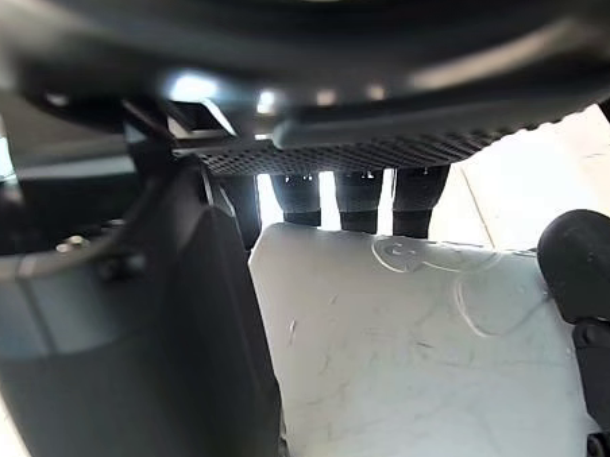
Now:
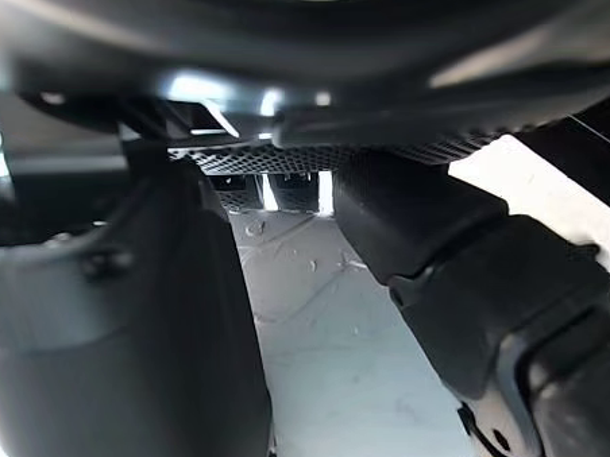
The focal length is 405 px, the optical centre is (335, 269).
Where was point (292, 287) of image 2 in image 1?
[401, 319]
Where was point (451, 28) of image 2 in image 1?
on the gripper
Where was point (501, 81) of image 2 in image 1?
on the gripper
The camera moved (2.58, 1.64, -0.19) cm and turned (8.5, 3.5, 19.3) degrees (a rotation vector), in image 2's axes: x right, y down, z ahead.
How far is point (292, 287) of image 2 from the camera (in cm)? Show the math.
In image 1: (401, 319)
Lens distortion: small
With the camera's turn undone = (401, 319) rotated by (-8.5, -3.5, -19.3) degrees = (401, 358)
Shift in x = 401 - 292 = 109 px
Pixels from centre = 401 - 335 = 66 px
Depth = (focal length * move right - pixels from centre * move ahead) / shift = (405 * 2.58 - 66 * (-0.19)) / 109 = (1044.9 - (-12.54)) / 109 = 1057.44 / 109 = 9.7 cm
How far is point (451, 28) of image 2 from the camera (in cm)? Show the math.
In image 1: it moves with the camera, so can't triangulate
Estimated depth ≈ 4.6 cm
